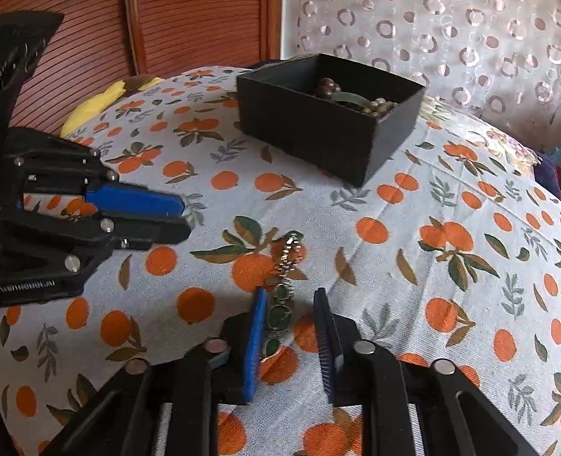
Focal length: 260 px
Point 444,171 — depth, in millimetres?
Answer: About 202mm from the camera.
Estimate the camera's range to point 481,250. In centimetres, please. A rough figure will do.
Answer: It's 15cm away.
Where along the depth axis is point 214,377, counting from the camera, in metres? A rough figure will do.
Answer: 0.07m from the camera.
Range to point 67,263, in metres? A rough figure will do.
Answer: It's about 0.08m away.
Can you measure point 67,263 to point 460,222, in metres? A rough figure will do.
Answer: Approximately 0.23m.
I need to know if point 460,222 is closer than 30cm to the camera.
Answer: Yes
